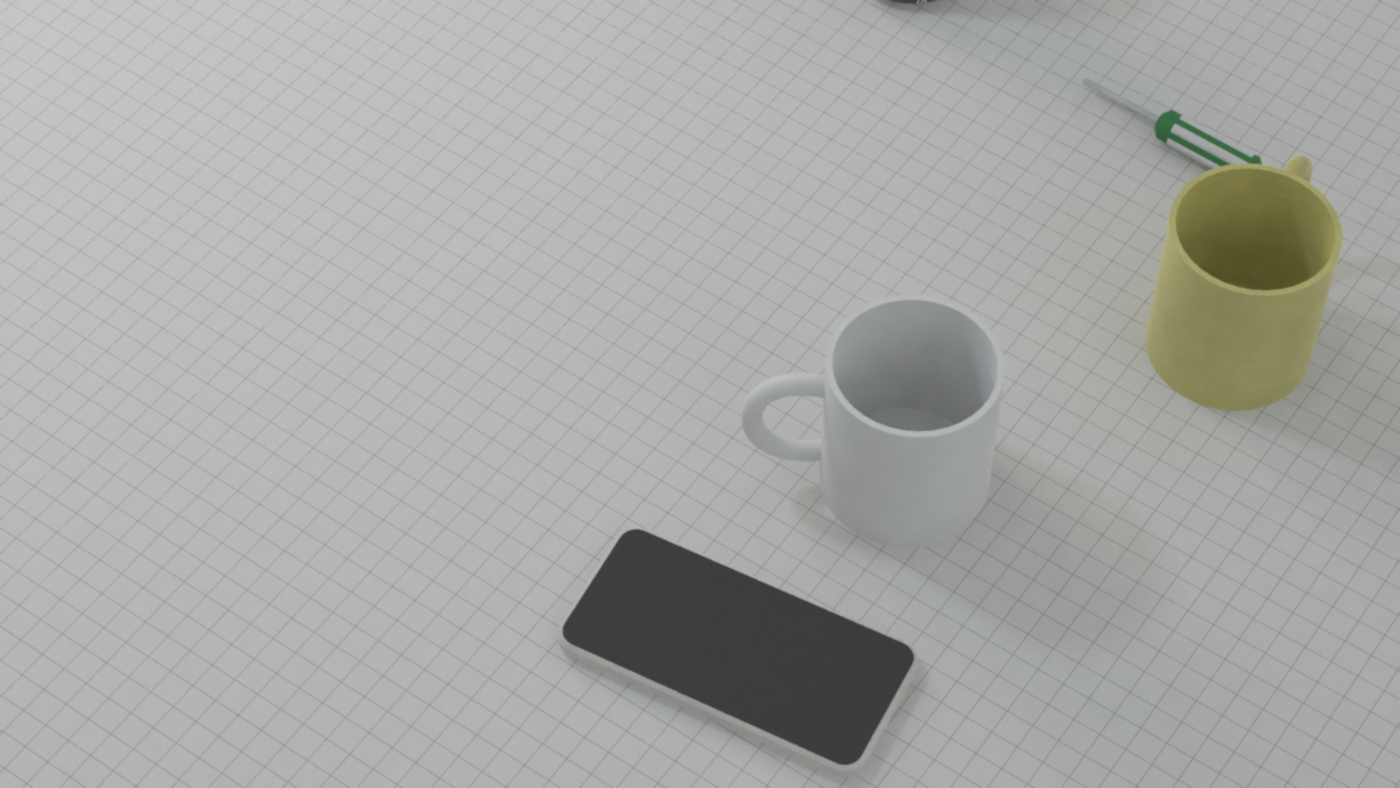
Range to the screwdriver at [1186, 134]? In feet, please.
4.8 feet
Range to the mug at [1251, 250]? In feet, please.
4.6 feet
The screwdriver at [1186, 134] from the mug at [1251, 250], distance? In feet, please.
0.3 feet
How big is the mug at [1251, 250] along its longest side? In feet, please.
0.4 feet
